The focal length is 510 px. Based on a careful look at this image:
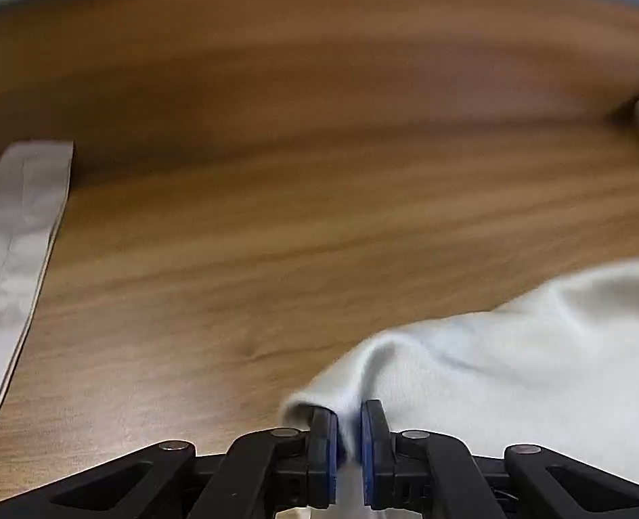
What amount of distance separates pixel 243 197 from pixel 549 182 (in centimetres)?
21.7

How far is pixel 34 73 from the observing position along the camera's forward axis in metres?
0.245

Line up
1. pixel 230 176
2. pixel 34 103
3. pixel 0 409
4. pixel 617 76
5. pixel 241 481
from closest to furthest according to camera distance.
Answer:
pixel 241 481
pixel 0 409
pixel 34 103
pixel 230 176
pixel 617 76

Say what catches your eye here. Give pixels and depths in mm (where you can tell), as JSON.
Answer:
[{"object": "wooden table", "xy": [287, 196], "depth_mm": 308}, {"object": "white garment", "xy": [558, 372]}]

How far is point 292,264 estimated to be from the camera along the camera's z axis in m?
0.274

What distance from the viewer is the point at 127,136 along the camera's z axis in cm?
29.9

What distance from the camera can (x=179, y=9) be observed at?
0.819ft

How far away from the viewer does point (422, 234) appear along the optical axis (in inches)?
11.63

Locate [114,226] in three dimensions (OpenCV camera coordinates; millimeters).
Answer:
(-122, -21, 284)

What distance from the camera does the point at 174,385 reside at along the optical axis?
0.222 metres

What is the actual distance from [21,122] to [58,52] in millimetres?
52

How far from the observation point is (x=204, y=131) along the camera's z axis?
31.6 centimetres

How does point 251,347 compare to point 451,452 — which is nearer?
point 451,452

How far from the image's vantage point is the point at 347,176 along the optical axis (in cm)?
32.3

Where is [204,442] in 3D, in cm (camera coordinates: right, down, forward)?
(-5.0, 7.8, 20.5)

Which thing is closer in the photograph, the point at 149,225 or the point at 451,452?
the point at 451,452

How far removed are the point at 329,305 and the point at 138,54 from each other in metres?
0.179

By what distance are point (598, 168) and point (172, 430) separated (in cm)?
35.8
